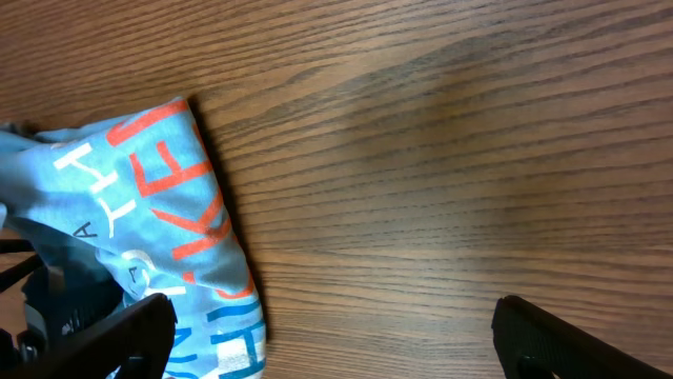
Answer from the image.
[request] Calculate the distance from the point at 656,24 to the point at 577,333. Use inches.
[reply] around 6.1 inches
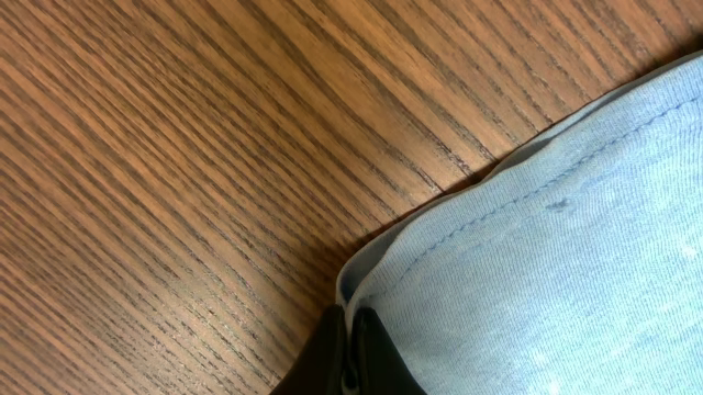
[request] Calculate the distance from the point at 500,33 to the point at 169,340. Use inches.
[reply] around 4.7 inches
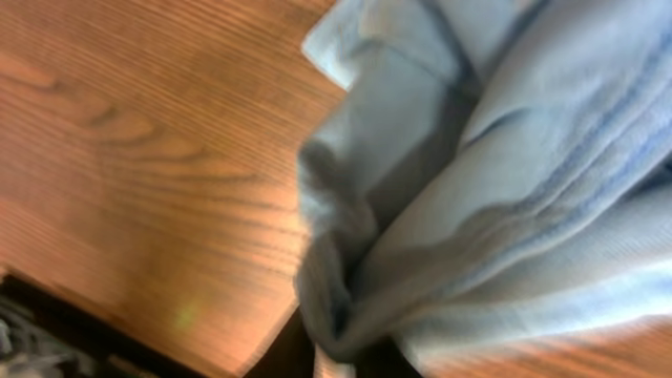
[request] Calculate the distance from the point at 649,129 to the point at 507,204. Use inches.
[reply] around 2.3 inches
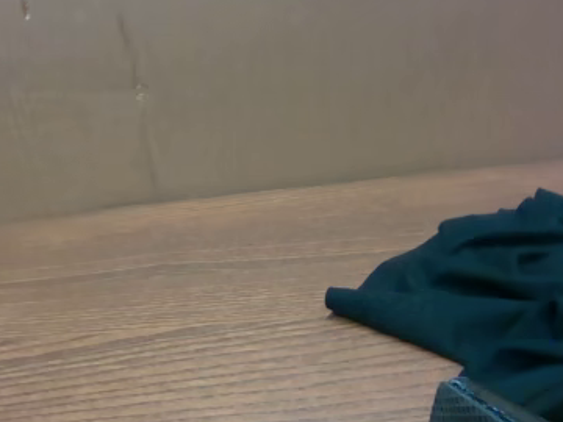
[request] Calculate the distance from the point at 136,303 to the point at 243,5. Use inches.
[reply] around 13.1 inches
